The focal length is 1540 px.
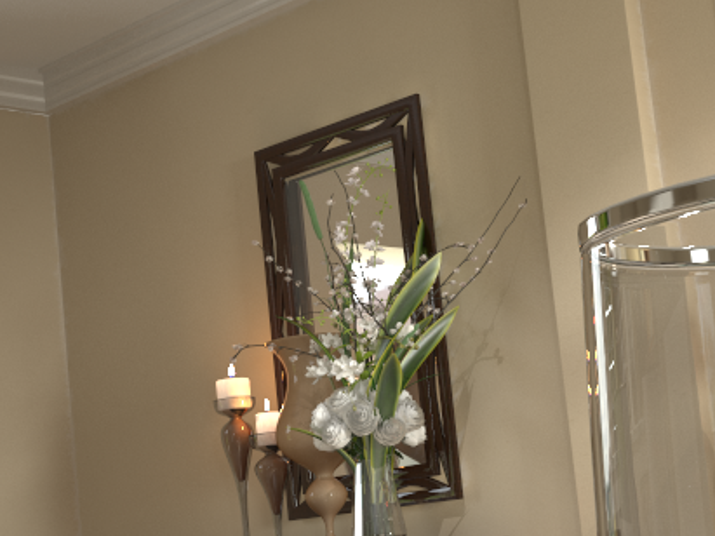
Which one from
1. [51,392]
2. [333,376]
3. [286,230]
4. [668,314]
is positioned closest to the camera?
[668,314]

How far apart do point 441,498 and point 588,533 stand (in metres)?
0.46

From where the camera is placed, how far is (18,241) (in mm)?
4773

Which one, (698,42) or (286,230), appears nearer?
(698,42)

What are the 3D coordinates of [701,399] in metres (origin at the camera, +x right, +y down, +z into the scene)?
(0.17, 0.06, 0.73)

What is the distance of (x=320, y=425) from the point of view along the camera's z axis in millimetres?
3389

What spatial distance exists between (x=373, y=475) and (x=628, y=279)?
2622mm

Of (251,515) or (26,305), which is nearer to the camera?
(251,515)

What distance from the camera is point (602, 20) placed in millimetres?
3373

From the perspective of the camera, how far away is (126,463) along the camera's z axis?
458 cm

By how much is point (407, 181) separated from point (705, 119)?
0.83m

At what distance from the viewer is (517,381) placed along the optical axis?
140 inches

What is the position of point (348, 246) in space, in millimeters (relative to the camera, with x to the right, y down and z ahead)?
(-21, -55, 3973)

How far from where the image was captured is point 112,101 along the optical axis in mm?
4715

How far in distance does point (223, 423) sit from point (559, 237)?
1285mm

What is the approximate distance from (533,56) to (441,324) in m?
0.65

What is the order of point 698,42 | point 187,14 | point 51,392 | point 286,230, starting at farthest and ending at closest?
1. point 51,392
2. point 187,14
3. point 286,230
4. point 698,42

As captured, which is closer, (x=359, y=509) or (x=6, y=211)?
(x=359, y=509)

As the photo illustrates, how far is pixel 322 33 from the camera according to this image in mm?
4086

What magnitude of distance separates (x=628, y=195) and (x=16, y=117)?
2.28 meters

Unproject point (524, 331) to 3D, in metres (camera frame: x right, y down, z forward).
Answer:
(0.39, 0.15, 3.55)

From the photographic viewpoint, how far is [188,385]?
4396mm

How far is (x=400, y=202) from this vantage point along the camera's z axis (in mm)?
3804
